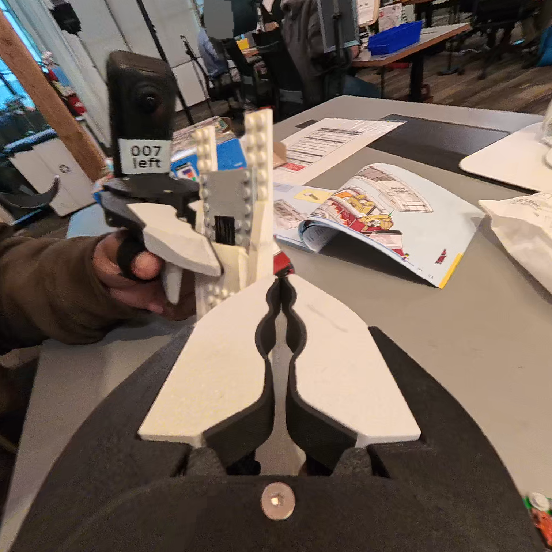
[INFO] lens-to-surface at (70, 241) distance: 31.3 centimeters
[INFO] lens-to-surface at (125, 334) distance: 33.6 centimeters
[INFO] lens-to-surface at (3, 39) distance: 213.2 centimeters
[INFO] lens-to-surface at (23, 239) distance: 35.7 centimeters
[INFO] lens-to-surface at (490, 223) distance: 30.5 centimeters
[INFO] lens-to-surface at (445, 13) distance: 445.9 centimeters
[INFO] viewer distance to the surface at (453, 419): 6.4 centimeters
